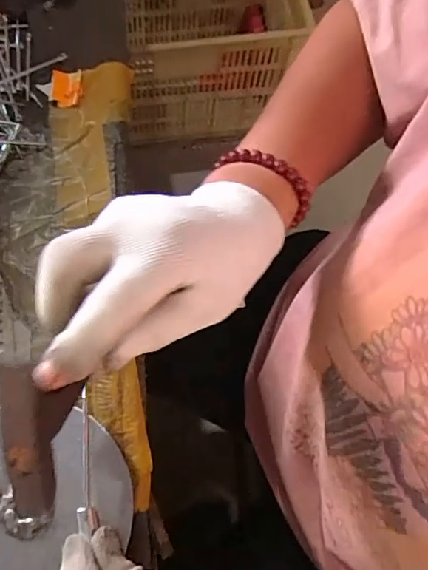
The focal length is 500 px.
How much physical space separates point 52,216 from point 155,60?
2.290 ft

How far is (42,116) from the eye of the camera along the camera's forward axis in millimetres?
427

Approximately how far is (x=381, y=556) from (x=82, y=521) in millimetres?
168

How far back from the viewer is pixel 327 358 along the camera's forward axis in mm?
311

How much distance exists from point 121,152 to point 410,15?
8.69 inches

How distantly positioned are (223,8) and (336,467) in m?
1.254

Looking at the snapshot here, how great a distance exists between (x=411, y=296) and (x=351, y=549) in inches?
6.56

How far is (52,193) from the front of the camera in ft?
1.292

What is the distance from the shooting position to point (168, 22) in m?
1.283

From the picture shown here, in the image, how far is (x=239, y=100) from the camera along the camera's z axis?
1.109 meters

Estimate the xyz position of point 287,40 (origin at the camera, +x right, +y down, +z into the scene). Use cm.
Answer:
(12.7, -47.0, 100.0)

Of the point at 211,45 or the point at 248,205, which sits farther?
the point at 211,45

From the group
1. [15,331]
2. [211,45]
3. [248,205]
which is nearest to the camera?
[248,205]

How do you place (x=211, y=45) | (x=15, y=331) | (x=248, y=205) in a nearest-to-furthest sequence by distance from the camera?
(x=248, y=205) < (x=15, y=331) < (x=211, y=45)

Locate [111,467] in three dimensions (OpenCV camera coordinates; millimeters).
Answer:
(-66, 114, 304)

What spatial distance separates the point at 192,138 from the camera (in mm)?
1138

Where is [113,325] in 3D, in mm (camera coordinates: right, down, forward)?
(-43, 17, 202)

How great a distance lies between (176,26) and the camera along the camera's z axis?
1300 mm

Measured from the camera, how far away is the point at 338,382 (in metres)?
0.301

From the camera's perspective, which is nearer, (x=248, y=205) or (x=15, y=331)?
(x=248, y=205)

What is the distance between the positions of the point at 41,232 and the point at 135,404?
0.155m

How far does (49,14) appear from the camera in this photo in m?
0.481
